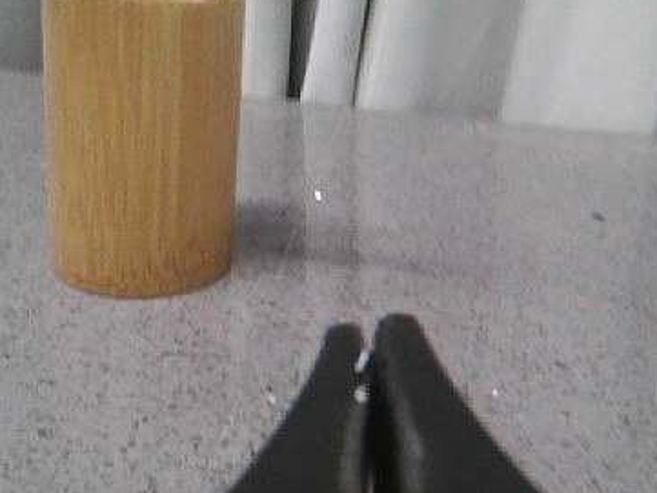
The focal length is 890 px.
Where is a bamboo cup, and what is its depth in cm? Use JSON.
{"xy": [142, 59], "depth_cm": 33.9}
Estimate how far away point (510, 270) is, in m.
0.440
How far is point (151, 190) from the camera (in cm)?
35.9
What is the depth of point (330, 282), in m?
0.408
